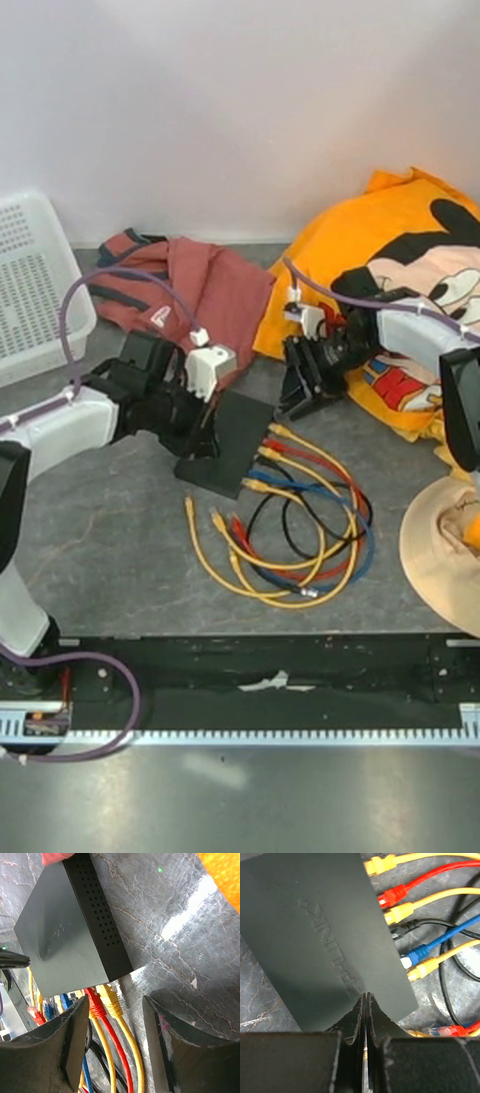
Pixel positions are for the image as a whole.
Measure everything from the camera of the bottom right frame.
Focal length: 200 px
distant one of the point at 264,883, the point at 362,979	the point at 362,979
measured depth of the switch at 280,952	13.7 centimetres
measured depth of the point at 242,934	12.8 centimetres
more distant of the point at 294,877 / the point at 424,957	the point at 424,957
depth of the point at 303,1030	15.1 centimetres
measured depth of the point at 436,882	19.5 centimetres
